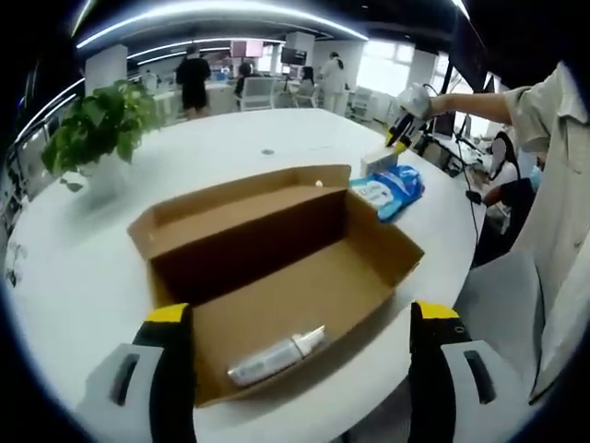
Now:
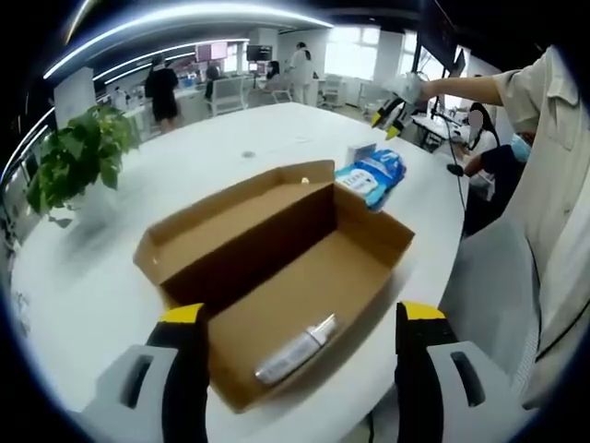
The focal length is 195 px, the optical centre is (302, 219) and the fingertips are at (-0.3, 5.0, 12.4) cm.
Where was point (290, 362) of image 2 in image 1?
[267, 367]
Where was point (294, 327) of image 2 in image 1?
[280, 330]
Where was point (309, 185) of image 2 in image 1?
[322, 188]
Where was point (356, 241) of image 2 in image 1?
[362, 253]
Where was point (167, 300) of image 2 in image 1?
[154, 277]
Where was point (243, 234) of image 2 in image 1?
[245, 225]
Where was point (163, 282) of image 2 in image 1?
[153, 258]
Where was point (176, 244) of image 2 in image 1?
[178, 224]
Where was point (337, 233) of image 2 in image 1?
[344, 242]
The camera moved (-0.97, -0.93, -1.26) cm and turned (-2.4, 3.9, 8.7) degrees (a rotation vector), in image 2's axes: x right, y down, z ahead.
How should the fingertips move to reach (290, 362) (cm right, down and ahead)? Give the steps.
Match in image 1: (267, 367)
Lens distortion: large, but it mostly cancels out here
Without the rotation = (267, 367) rotated by (2.4, -3.9, -8.7) degrees = (276, 360)
Shift in x = 276 - 290 = -14 px
Pixels from centre = 276 - 302 = -26 px
Depth = (focal length × move right - pixels from centre × move ahead) / shift = (195 × (-0.97) - (-26) × (-1.26)) / (-14) = (-189.15 - 32.76) / (-14) = -221.91 / (-14) = 15.9 cm
Right of the camera ≈ -1.2 cm
Down from the camera ≈ 14.4 cm
From the fingertips = (right, down, depth) - fingertips = (-1.2, 14.4, 15.9) - (-0.3, 5.0, 12.4) = (-0.9, 9.4, 3.5) cm
Would the fingertips close on that exact spot? no
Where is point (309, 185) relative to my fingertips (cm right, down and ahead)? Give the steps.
Match in image 1: (322, 188)
Lens distortion: small
Without the rotation = (322, 188) rotated by (2.4, -3.9, -8.7) degrees = (303, 178)
Shift in y = 178 - 185 = -7 px, too small to triangulate
Depth by eye ≈ 33.6 cm
Right of the camera ≈ 1.2 cm
Down from the camera ≈ -6.1 cm
From the fingertips = (right, down, depth) - fingertips = (1.2, -6.1, 33.6) - (-0.3, 5.0, 12.4) = (1.5, -11.1, 21.2) cm
Would the fingertips close on that exact spot? no
